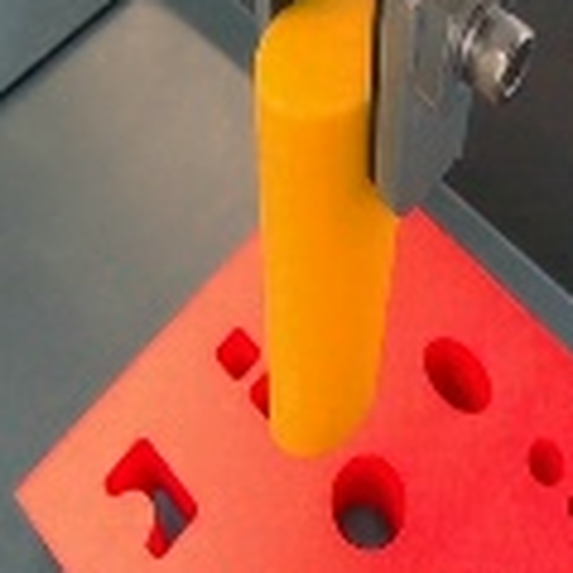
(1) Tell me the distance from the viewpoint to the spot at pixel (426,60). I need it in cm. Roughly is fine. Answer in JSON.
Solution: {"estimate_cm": 12}
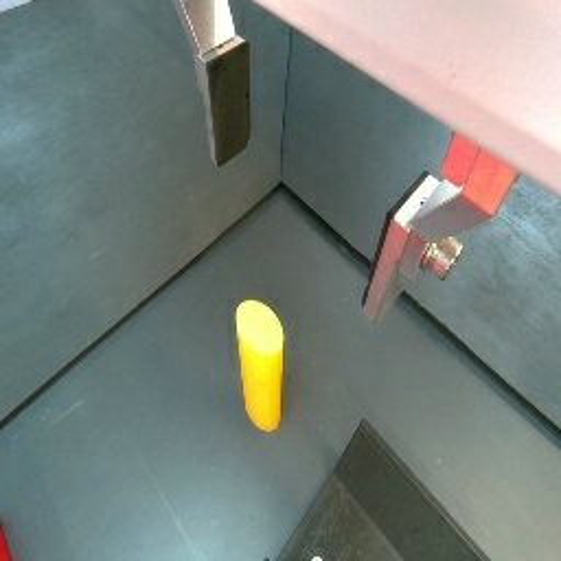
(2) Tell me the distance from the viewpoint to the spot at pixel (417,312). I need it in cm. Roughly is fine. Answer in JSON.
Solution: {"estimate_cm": 34}
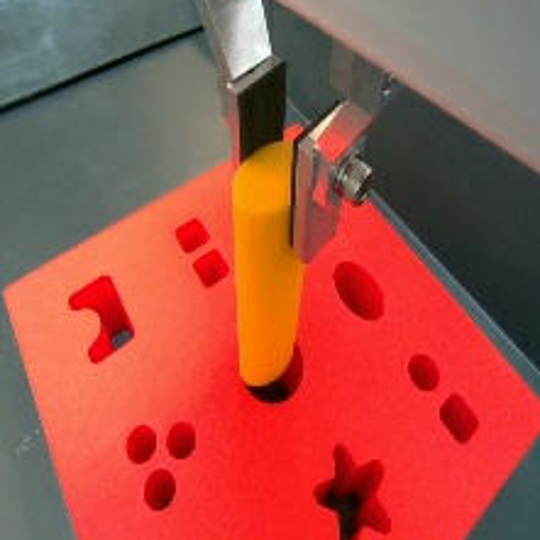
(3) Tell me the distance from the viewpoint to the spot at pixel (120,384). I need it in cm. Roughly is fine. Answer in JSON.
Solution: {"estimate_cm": 20}
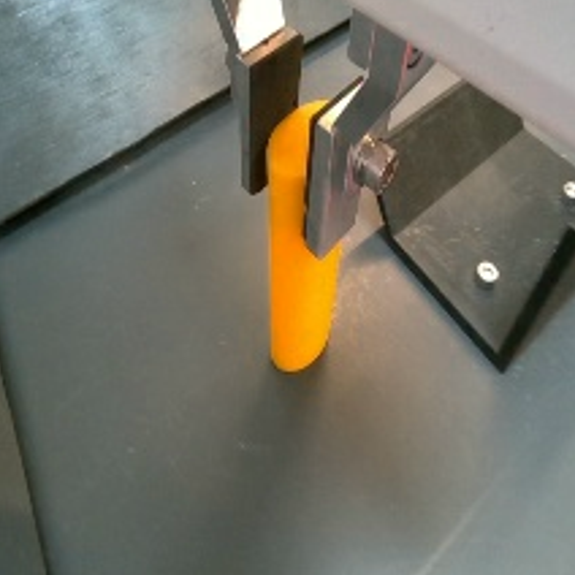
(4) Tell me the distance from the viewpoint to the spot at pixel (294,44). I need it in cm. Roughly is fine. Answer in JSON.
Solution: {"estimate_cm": 14}
